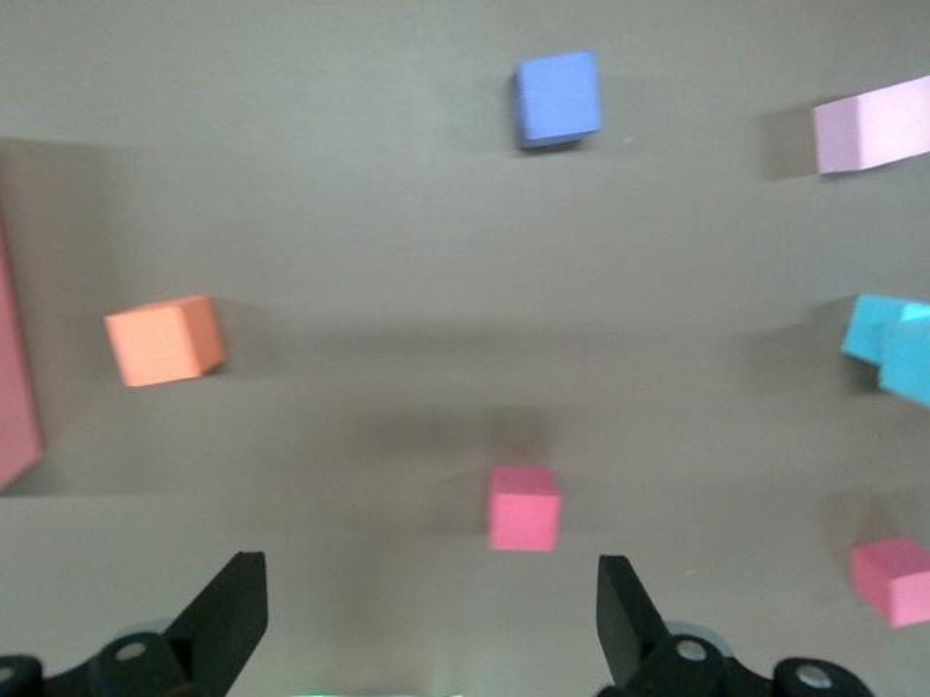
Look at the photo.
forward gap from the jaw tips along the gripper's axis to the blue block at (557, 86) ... 29.1cm
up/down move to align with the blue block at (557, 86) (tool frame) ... 24.5cm up
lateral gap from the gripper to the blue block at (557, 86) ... 7.7cm right
